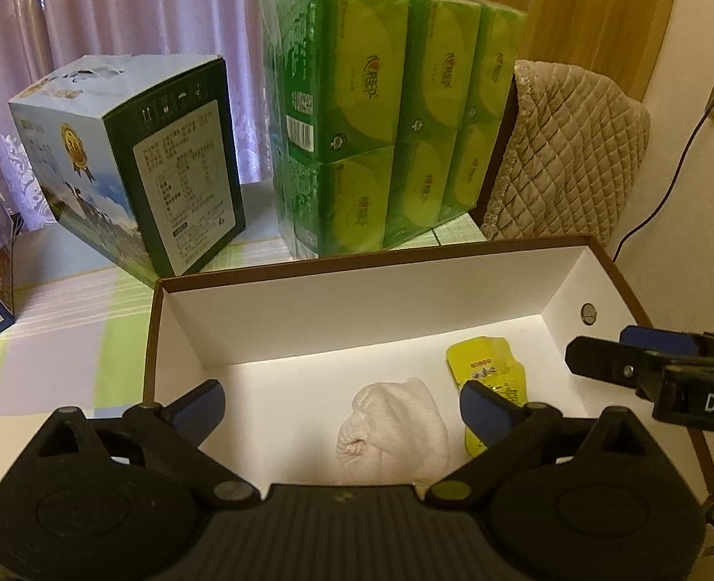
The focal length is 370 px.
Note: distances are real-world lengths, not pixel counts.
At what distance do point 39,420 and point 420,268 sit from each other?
1.203ft

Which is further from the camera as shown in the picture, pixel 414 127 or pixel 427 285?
pixel 414 127

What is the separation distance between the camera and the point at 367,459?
21.4 cm

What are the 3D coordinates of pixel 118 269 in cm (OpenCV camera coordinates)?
(-26.8, -2.5, 35.8)

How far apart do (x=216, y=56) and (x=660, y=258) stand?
823 millimetres

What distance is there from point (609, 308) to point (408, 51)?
26.4 centimetres

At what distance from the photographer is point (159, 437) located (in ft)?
0.243

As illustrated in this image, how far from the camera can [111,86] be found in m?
0.219

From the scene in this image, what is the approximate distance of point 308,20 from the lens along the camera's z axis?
19.4cm

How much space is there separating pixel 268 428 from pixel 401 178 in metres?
0.252

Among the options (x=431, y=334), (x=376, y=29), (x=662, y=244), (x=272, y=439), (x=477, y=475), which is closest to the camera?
(x=477, y=475)

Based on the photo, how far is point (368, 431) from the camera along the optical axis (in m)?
0.224

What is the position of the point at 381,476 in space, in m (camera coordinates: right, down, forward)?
(0.017, 0.118, 0.215)

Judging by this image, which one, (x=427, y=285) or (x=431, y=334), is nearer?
(x=427, y=285)

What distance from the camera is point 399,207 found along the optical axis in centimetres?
37.0

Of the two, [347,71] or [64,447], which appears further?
[347,71]

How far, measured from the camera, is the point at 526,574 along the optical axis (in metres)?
0.038

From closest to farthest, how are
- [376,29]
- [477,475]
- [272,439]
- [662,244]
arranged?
[477,475], [376,29], [272,439], [662,244]

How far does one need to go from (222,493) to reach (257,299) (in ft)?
0.627

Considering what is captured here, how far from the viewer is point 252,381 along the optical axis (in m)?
0.296

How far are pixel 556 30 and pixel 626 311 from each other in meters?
0.420

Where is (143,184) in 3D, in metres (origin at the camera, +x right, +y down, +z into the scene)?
(-0.165, -0.083, 0.247)

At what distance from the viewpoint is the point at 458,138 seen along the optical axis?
1.144 ft
